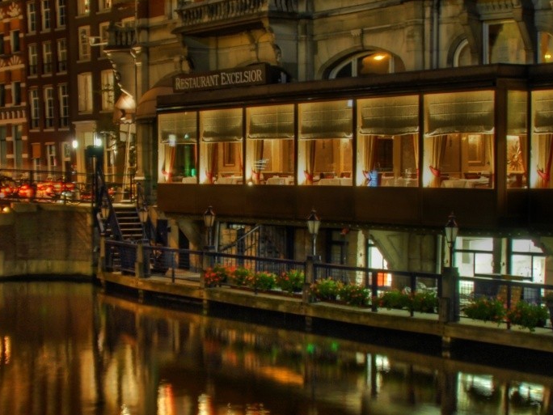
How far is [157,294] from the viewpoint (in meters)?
39.0

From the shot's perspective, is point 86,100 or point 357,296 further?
point 86,100

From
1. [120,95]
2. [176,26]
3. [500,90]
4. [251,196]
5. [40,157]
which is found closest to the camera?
[500,90]

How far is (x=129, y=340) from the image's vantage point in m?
30.6

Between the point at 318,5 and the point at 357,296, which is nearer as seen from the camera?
the point at 357,296

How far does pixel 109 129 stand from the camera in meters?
57.4

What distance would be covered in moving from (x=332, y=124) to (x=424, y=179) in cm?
384

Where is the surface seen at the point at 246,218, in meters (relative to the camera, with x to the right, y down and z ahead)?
(-0.98, 0.33, 36.09)

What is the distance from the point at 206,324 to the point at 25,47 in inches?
1488

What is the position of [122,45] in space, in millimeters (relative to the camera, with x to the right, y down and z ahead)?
(-6539, -6851, 47779)

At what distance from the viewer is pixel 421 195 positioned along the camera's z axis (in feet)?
99.4

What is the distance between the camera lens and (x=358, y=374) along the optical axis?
24961 millimetres

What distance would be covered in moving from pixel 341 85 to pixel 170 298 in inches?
396

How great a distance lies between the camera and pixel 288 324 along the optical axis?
31.9 meters

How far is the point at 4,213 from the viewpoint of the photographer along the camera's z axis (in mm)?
45987

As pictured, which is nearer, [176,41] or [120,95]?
[176,41]

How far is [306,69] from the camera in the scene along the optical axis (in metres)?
38.7

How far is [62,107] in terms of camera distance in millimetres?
63190

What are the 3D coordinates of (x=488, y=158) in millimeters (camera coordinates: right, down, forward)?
(5274, -1232, 28865)

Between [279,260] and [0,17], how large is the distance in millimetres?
42421

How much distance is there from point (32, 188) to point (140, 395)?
27746 millimetres

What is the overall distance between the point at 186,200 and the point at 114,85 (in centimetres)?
1959

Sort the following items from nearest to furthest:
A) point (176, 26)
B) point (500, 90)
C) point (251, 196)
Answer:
1. point (500, 90)
2. point (251, 196)
3. point (176, 26)
